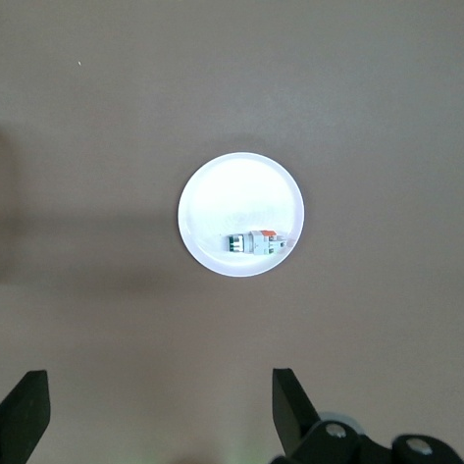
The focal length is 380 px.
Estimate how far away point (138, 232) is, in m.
0.589
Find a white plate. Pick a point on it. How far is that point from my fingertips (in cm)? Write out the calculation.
Where the fingertips would meet: pixel (160, 375), depth ≈ 16.4 cm
White plate: pixel (240, 193), depth ≈ 56.8 cm
Forward = object depth − fingertip depth = 56.8 − 16.4 = 40.4 cm
Right of the fingertips ≈ 9.3 cm
Down from the fingertips ≈ -12.4 cm
Distance = √(forward² + right² + down²) = √(40.4² + 9.3² + (-12.4)²) = 43.3 cm
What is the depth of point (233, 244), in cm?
55.9
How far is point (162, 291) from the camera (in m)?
0.606
